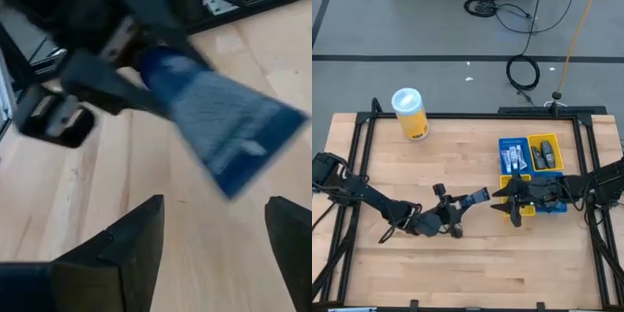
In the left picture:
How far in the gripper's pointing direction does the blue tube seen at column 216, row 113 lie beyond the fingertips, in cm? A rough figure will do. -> 3 centimetres
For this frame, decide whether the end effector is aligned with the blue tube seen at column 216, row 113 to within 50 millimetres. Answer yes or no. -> yes
